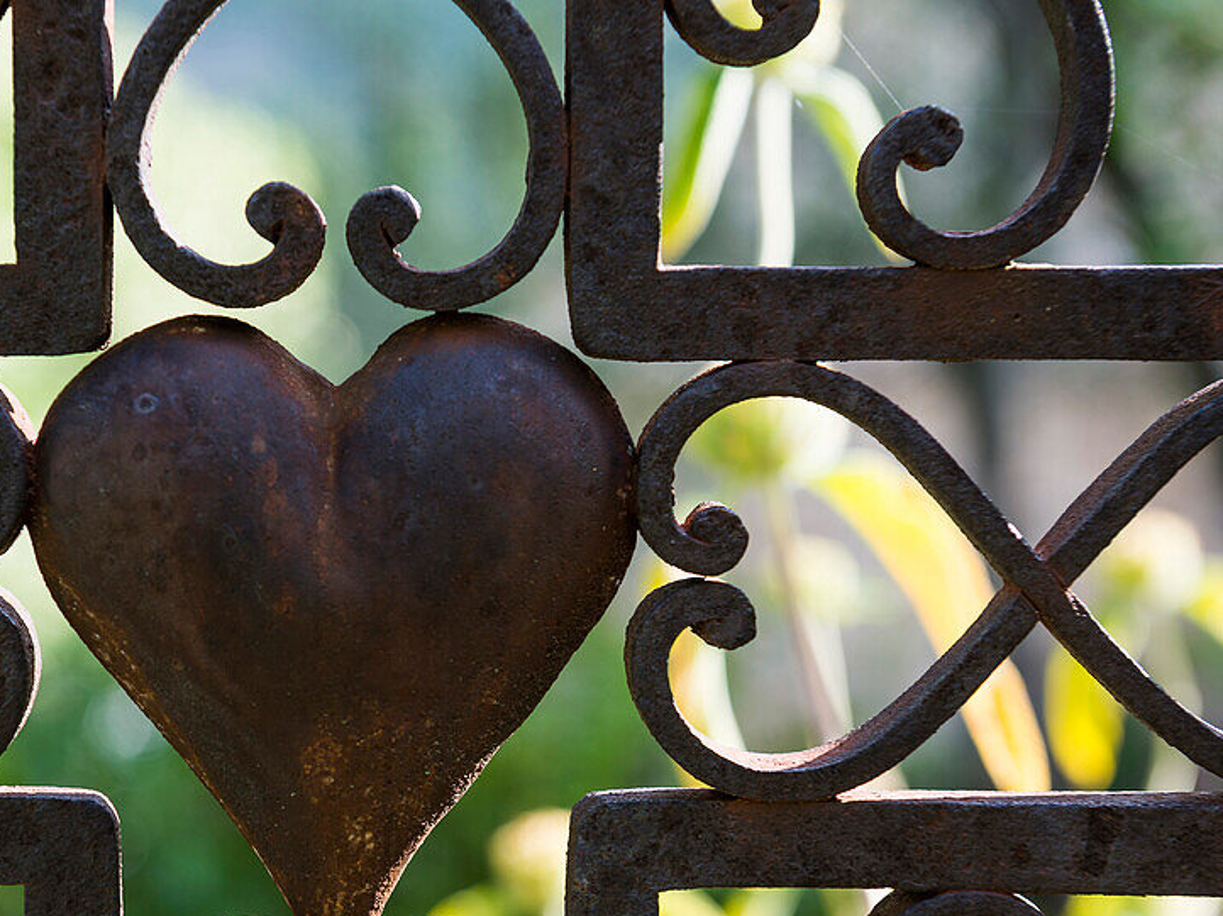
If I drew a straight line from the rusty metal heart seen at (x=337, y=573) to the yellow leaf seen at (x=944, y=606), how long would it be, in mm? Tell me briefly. About 227 mm, straight-line.
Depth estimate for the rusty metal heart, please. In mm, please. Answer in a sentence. The camera is 362 mm from the rusty metal heart.
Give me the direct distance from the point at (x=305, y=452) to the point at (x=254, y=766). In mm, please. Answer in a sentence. It comes to 62 mm.
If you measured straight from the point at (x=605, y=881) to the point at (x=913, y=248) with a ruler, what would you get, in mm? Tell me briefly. Roughly 136 mm in a straight line.
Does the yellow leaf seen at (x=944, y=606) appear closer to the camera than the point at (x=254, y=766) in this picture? No.
